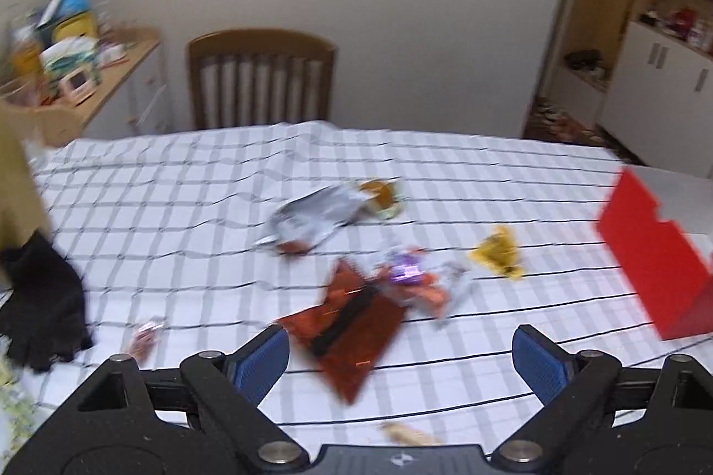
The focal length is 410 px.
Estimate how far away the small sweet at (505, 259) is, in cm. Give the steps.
Real span ~ 5.8 cm
Edges: (485, 239), (521, 275)
Span in the image = sqrt((521 - 485)**2 + (275 - 239)**2) = 51 px
Distance = focal length * real span / span in the image = 410 * 5.8 / 51 = 46.6 cm
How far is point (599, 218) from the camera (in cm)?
53.1
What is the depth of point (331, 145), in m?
0.601
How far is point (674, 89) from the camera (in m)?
1.890
